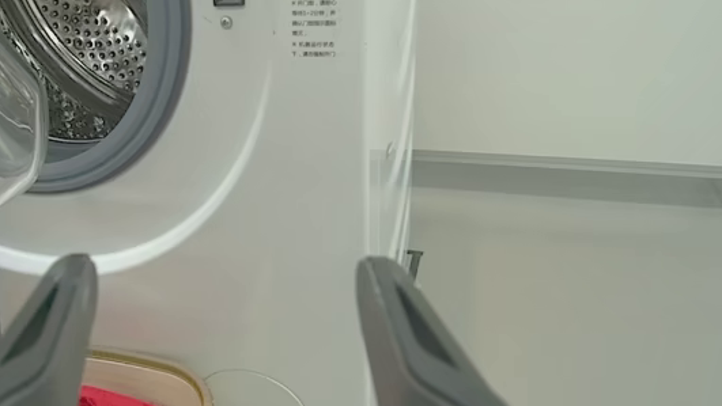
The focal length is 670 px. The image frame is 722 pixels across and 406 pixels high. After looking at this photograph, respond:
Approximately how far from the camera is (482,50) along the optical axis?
1.10 meters

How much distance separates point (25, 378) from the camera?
0.243ft

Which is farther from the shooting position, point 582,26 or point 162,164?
point 582,26

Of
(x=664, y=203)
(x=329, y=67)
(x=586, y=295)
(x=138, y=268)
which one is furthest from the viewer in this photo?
(x=664, y=203)

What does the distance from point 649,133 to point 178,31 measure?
0.84 metres

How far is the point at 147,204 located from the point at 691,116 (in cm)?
85.7

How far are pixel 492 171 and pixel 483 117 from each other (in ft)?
0.68

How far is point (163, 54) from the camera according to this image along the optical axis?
0.49m

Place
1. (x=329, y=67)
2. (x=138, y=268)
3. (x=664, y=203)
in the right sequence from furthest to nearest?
(x=664, y=203) > (x=138, y=268) > (x=329, y=67)

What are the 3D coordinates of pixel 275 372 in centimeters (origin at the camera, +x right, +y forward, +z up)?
(-7.7, 59.3, -15.4)

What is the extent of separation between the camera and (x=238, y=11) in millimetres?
469

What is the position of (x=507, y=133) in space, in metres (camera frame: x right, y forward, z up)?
(0.222, 1.154, 0.107)

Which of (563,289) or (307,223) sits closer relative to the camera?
(307,223)

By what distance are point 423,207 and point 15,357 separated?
3.740 feet

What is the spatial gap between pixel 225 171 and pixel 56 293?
1.435ft

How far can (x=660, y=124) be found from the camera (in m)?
1.11

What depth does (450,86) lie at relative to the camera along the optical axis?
1128 millimetres

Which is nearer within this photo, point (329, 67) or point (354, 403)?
point (329, 67)

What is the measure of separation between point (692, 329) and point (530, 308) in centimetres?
18.2

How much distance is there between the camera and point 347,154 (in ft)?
1.60

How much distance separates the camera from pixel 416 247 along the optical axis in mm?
1083

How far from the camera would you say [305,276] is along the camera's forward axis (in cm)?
54.1

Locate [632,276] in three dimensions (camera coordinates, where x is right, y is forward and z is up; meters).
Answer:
(0.362, 1.011, -0.104)
